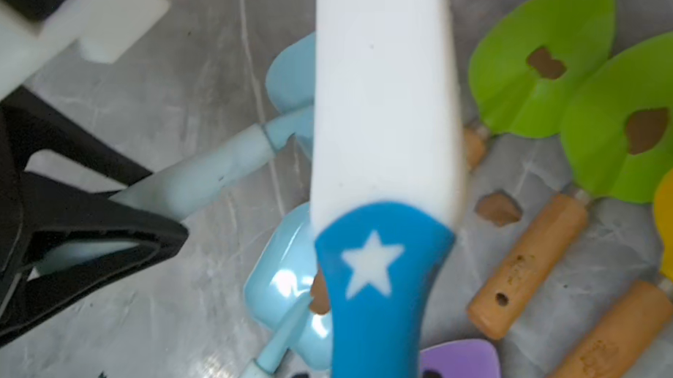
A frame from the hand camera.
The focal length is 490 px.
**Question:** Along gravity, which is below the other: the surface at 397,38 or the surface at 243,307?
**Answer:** surface at 243,307

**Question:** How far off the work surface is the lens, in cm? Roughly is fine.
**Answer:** 30

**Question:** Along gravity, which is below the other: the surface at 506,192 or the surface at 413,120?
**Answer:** surface at 506,192

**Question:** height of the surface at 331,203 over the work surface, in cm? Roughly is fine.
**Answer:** 20

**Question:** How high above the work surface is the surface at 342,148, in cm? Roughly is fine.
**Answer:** 20

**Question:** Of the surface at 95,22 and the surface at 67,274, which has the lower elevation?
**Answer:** surface at 67,274

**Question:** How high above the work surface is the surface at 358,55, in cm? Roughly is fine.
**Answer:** 20

